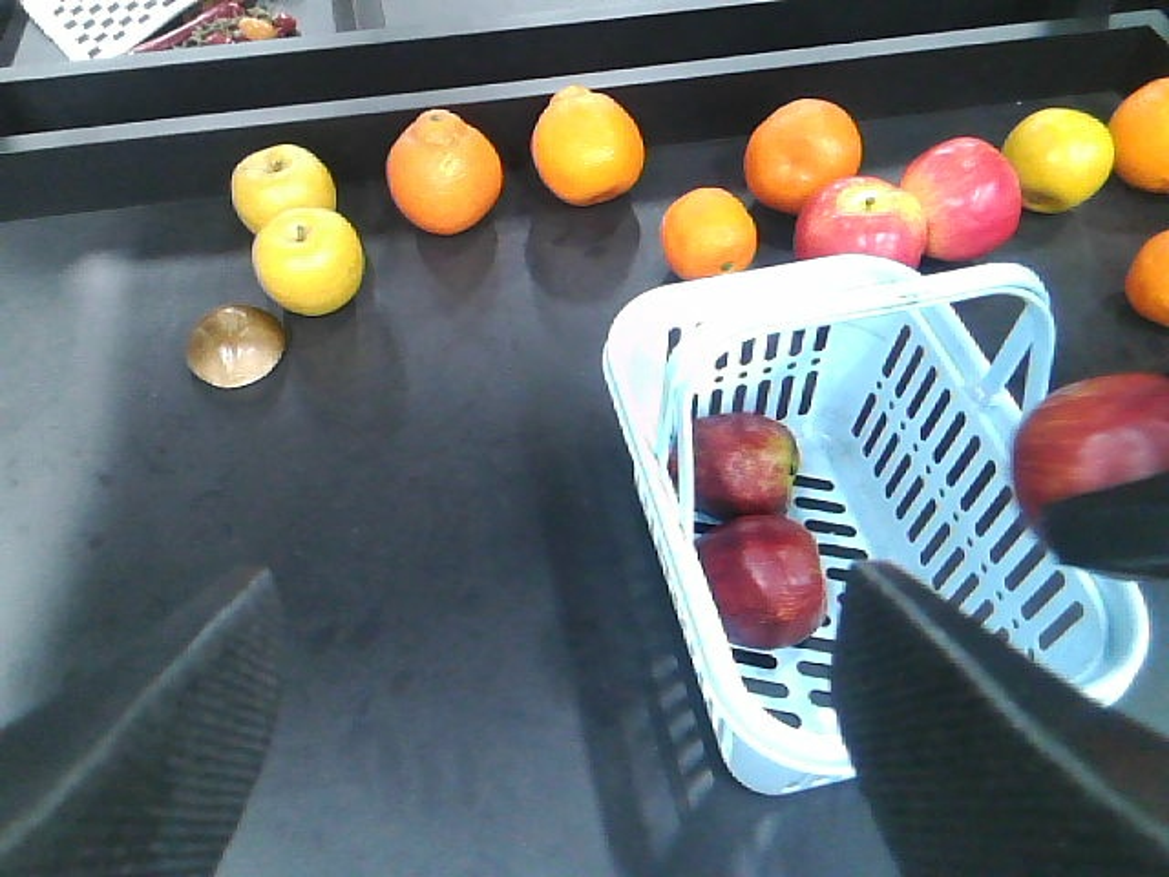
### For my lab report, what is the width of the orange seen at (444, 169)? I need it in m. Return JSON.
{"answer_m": 0.090}

